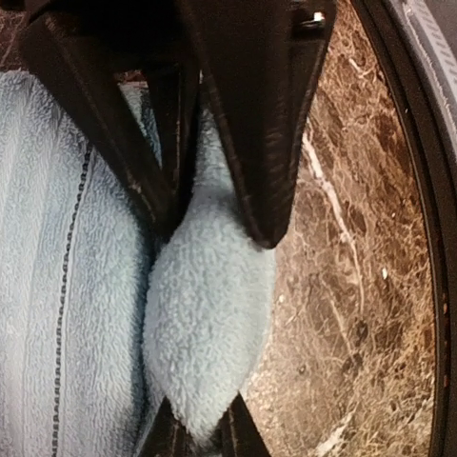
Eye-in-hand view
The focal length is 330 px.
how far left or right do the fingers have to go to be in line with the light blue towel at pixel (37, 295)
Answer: Left: 5.6 centimetres
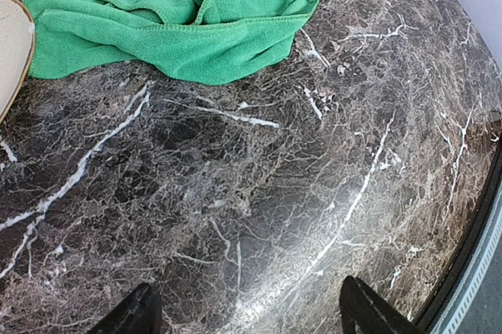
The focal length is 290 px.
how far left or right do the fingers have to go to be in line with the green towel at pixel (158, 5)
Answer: Left: 8.2 centimetres
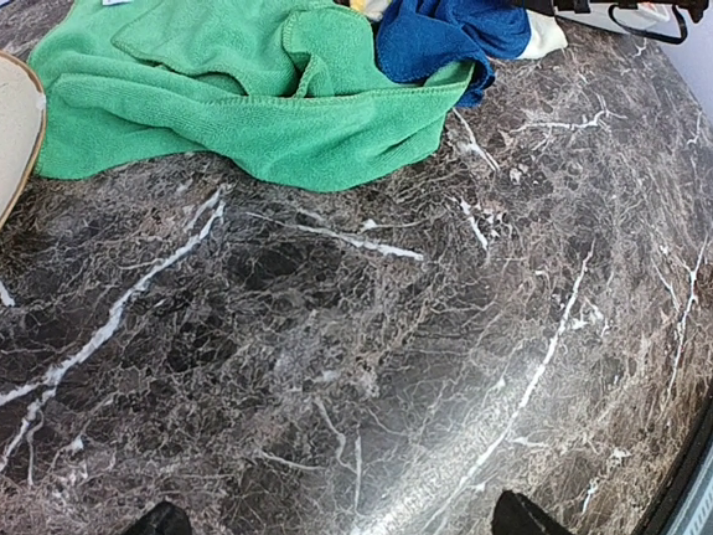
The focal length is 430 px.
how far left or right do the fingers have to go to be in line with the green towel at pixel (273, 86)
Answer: Left: 3.9 centimetres
